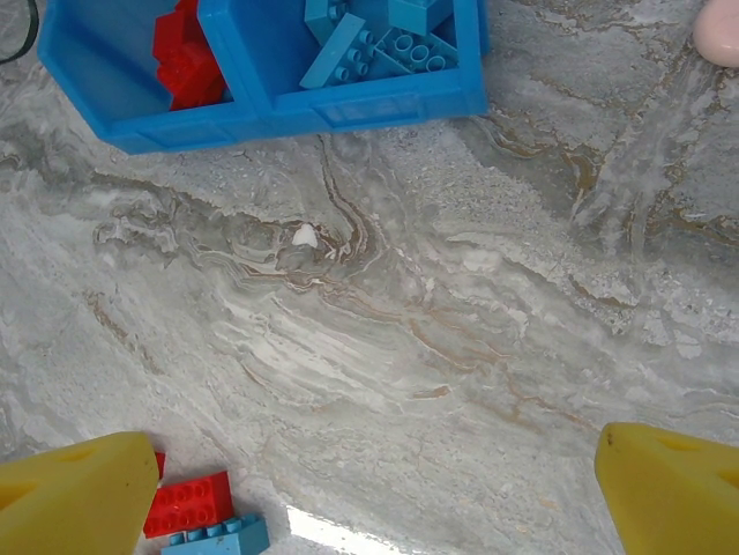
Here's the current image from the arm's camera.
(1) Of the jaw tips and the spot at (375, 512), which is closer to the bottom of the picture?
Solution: The spot at (375, 512).
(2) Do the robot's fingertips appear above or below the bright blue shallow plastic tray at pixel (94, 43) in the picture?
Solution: Below.
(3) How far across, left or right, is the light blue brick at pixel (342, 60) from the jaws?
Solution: Left 2.1 cm.
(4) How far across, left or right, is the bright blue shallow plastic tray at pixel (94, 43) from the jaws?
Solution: Left 21.7 cm.
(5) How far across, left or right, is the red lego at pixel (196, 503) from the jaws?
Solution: Left 12.3 cm.
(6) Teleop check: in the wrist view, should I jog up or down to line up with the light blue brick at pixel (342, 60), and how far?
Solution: Up 7.6 cm.
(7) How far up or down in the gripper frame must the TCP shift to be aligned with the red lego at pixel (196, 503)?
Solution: Down 20.5 cm.
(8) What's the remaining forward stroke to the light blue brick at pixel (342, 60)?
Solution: 29.2 cm.
